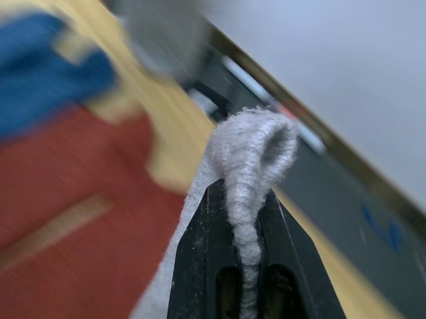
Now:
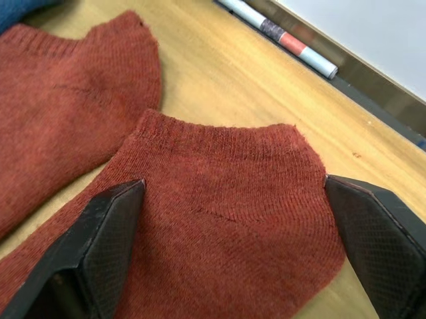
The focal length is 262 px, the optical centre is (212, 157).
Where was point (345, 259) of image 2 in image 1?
hidden
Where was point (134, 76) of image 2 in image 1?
[137, 149]
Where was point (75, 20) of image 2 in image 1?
[110, 105]
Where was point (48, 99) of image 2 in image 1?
[83, 155]
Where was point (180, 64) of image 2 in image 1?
[168, 144]
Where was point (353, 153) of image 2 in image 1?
hidden
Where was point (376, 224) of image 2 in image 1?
on the gripper
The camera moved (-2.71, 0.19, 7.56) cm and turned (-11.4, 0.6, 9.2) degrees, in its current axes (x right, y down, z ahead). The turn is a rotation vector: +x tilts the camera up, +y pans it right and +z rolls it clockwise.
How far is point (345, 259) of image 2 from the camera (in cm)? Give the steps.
In image 1: hidden, so can't triangulate
Estimated depth ≈ 9.7 cm
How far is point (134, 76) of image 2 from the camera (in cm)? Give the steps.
In image 1: (137, 149)
Lens distortion: small
Corrected for the turn = (137, 149) rotated by (11.4, -0.6, -9.2) degrees = (128, 109)
Parallax in y = 109 - 76 = 33 px
Pixels from centre = 109 - 157 = -48 px
Depth = (focal length * move down - pixels from centre * move ahead) / parallax = (262 * 0.19 - (-48) * 7.56) / 33 = (49.78 - (-362.88)) / 33 = 412.66 / 33 = 12.5 cm
